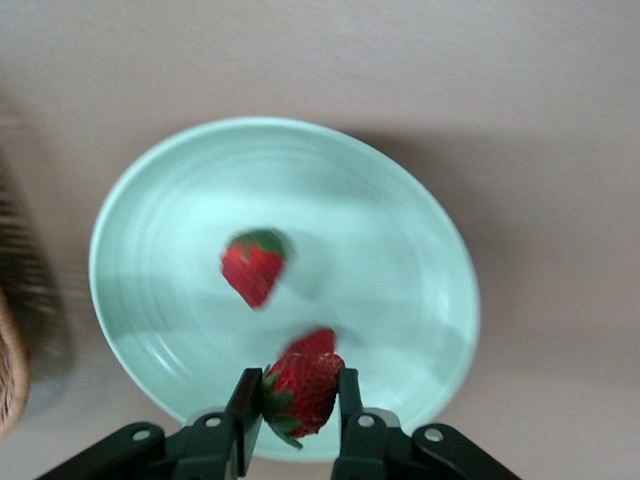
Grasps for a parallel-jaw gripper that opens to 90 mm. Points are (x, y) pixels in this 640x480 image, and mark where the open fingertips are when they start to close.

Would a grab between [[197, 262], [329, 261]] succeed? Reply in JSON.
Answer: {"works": true}

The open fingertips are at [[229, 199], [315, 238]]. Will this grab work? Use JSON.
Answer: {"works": false, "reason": "slips"}

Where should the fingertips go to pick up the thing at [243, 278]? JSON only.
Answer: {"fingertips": [[213, 230], [300, 288]]}

